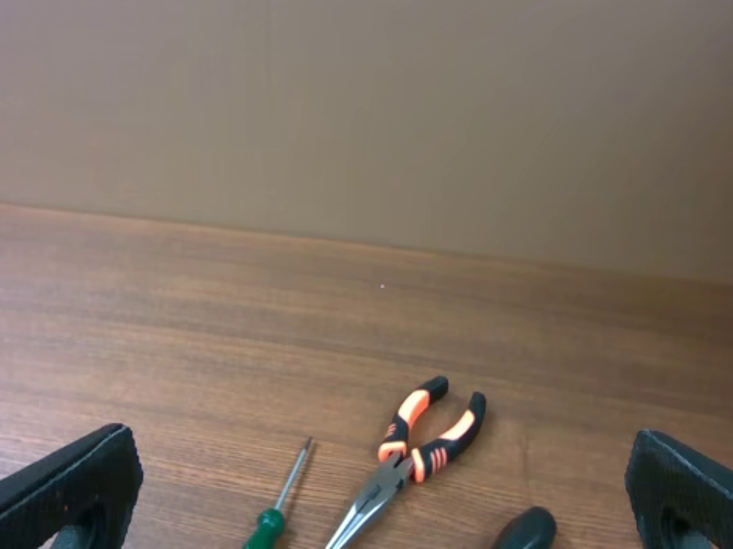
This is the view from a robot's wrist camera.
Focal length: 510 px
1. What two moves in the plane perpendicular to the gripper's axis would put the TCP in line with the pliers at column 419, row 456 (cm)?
It's 2.2 centimeters right and 17.0 centimeters down in the gripper's frame.
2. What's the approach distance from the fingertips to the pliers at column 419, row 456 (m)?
0.168 meters.
